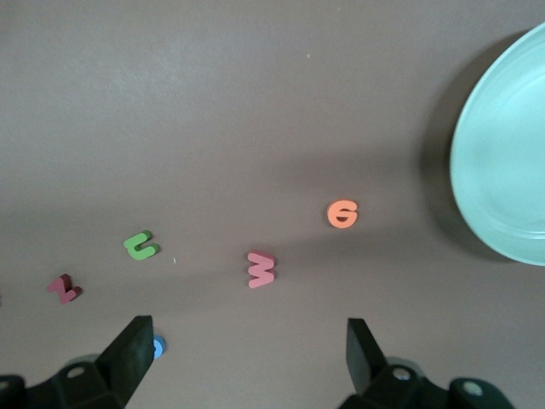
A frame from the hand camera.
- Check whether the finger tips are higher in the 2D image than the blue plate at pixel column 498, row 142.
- no
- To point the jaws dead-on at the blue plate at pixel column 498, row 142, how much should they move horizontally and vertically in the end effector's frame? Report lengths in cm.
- right by 19.8 cm, up by 9.9 cm
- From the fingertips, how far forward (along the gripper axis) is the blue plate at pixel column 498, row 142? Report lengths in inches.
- 4.6 in
